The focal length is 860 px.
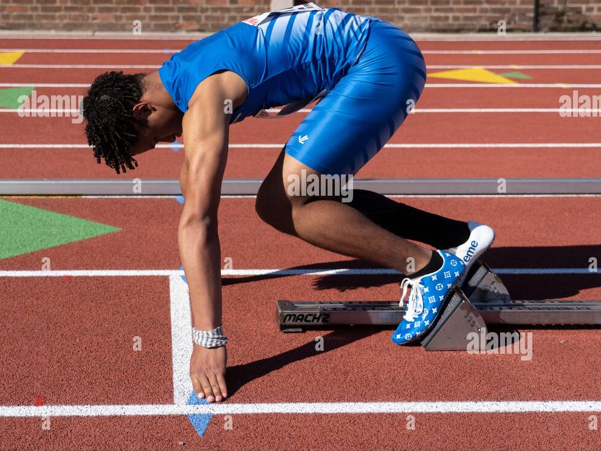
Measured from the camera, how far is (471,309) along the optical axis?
3690 mm

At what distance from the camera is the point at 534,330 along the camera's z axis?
12.8 ft

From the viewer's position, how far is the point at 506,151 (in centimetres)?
764

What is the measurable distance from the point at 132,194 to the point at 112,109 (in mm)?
2720

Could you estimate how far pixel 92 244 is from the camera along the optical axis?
199 inches

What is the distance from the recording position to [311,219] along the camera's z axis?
137 inches

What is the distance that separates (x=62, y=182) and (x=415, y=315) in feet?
10.4

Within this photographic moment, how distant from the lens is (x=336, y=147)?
343cm

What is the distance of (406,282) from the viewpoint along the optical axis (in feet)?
12.0

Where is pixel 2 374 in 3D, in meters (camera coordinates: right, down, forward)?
(-1.19, 0.60, 3.50)

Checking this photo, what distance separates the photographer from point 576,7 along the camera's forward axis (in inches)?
596

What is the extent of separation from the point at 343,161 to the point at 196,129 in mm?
681

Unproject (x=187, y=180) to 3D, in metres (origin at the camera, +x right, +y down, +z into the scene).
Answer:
(-0.42, -0.16, 3.18)

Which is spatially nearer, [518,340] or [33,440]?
[33,440]

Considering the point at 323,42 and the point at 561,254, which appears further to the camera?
the point at 561,254

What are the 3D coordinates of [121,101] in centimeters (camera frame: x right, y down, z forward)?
(-69, -48, 332)

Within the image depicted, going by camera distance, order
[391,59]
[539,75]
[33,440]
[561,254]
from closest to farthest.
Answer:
[33,440]
[391,59]
[561,254]
[539,75]

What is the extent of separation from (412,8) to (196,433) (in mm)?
12935

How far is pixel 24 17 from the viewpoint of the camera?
14724 millimetres

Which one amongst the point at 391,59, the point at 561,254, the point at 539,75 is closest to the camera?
the point at 391,59

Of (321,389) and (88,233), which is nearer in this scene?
(321,389)

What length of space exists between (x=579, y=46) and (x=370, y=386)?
474 inches

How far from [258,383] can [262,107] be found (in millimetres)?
1103
